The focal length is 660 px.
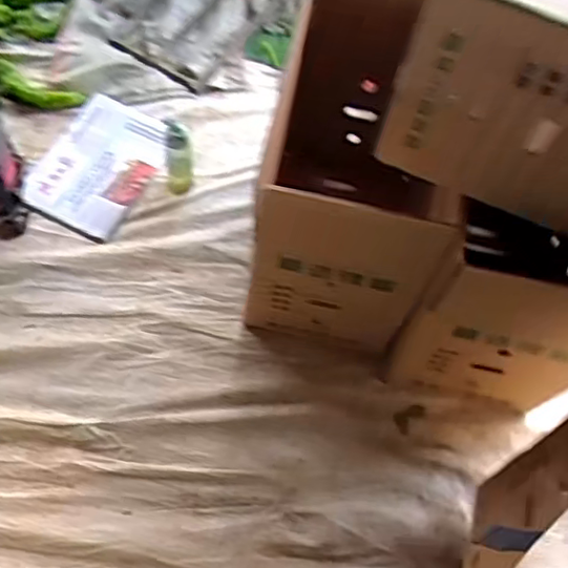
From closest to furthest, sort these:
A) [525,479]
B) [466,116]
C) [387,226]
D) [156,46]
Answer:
[466,116]
[387,226]
[525,479]
[156,46]

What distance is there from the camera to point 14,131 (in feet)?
6.06

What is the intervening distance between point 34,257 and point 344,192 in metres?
0.81

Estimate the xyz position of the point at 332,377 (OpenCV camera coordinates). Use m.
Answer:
(0.111, 0.218, 1.529)

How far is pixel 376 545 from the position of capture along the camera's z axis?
4.437ft

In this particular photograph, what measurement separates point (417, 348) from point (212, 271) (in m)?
0.55

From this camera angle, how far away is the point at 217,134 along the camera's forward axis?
6.133 ft

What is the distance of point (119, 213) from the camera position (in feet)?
5.62

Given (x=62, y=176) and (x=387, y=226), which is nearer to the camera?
(x=387, y=226)

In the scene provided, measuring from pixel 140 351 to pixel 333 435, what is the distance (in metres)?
0.48

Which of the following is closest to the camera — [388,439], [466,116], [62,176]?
[466,116]

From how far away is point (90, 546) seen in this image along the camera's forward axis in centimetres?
129.7

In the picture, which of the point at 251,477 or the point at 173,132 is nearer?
the point at 251,477

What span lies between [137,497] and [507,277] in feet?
2.83

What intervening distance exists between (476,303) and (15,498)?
1001 millimetres

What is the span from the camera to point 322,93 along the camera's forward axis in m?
1.61

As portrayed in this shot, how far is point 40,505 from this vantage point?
132.7cm

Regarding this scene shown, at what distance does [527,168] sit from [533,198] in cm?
6.2

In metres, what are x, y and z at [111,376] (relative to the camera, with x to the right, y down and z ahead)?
(-0.394, 0.212, 1.467)

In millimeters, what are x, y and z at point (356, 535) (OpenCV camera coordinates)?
(151, 526, 1357)

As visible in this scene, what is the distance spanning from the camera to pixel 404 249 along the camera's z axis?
1143 millimetres

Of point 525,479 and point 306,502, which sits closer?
point 525,479

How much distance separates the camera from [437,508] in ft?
4.56
